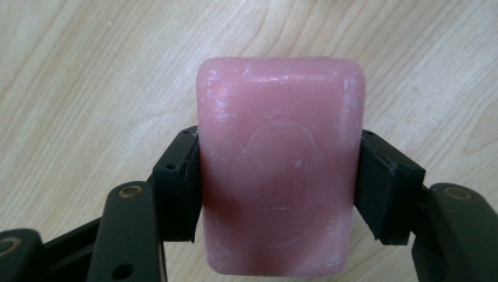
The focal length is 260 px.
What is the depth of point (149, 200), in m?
0.06
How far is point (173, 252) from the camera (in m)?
0.16
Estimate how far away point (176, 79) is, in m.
0.13
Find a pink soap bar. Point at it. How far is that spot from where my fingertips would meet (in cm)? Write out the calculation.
Where the fingertips would meet: at (270, 158), depth ≈ 11.4 cm
Pink soap bar: at (281, 105), depth ≈ 7.1 cm
Forward = object depth - fingertip depth = 7.1 - 11.4 = -4.3 cm
Right of the fingertips ≈ -0.1 cm
Down from the fingertips ≈ -1.8 cm
Total distance = sqrt(forward^2 + right^2 + down^2) = sqrt((-4.3)^2 + (-0.1)^2 + (-1.8)^2) = 4.7 cm
